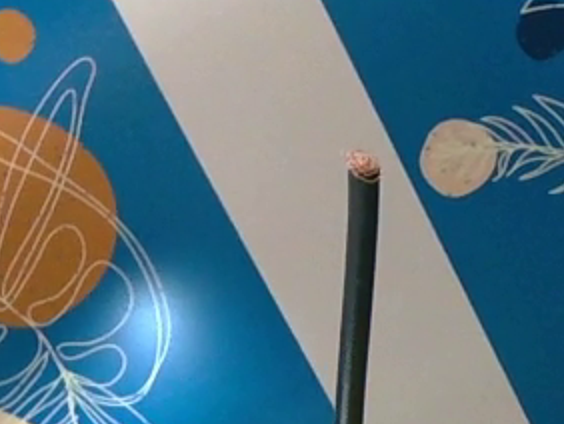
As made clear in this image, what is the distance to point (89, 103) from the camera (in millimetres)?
564

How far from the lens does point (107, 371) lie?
1.967 feet

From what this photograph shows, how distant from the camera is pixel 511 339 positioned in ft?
1.74

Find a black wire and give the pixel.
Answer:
(353, 365)

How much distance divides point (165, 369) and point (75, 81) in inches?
8.46

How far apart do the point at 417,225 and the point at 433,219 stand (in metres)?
0.01

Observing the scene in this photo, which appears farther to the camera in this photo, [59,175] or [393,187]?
[59,175]

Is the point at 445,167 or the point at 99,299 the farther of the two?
the point at 99,299

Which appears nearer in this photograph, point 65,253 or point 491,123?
point 491,123

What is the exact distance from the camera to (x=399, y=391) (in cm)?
55.4

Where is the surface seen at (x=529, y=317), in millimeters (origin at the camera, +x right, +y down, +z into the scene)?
(169, 72, 525)

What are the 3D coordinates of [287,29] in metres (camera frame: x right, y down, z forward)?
(0.004, -0.117, 0.527)

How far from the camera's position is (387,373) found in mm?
553

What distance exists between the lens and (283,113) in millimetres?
536

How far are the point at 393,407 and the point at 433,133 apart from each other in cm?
19.8

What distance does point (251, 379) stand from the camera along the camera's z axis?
57.6cm

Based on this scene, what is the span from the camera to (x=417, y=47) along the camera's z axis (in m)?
0.51

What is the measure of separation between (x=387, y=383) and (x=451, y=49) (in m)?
0.23
